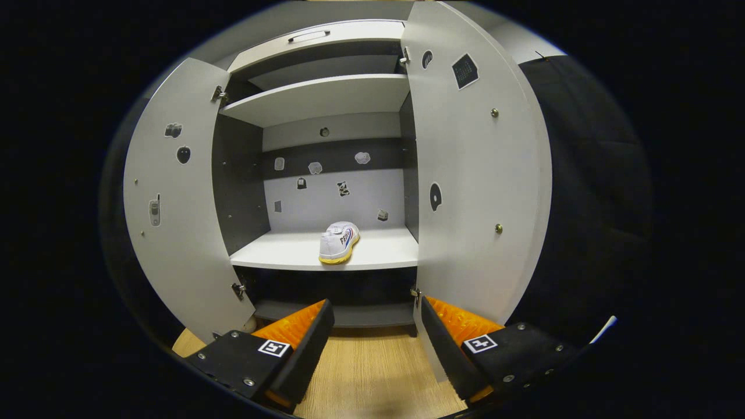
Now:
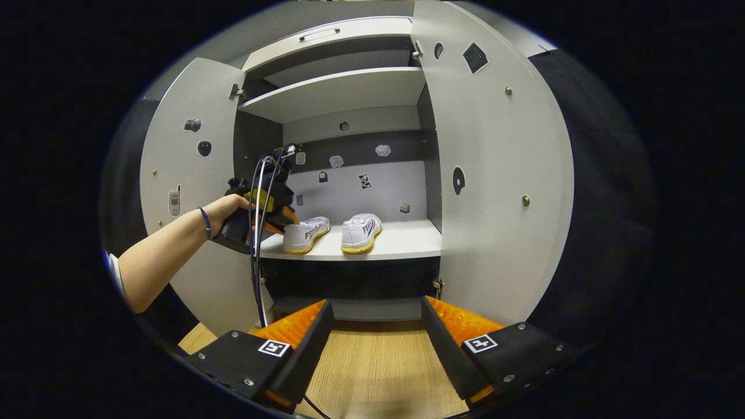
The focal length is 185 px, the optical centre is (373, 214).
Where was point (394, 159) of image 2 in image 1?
[373, 167]
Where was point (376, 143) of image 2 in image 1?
[356, 150]
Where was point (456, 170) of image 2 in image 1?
[433, 186]
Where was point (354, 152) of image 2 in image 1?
[333, 159]
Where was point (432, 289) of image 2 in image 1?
[410, 297]
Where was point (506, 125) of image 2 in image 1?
[488, 147]
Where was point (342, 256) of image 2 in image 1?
[320, 266]
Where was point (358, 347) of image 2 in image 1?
[341, 352]
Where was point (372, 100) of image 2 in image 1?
[354, 107]
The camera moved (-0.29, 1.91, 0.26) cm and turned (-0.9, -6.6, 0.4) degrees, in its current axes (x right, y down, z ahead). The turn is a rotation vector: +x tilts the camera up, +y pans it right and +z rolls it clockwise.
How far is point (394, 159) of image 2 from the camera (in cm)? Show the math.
Same point in image 1: (373, 167)
Lens distortion: too large to triangulate
Depth ≈ 60.0 cm
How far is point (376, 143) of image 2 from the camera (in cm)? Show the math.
Same point in image 1: (356, 150)
Lens distortion: too large to triangulate
Depth ≈ 59.3 cm
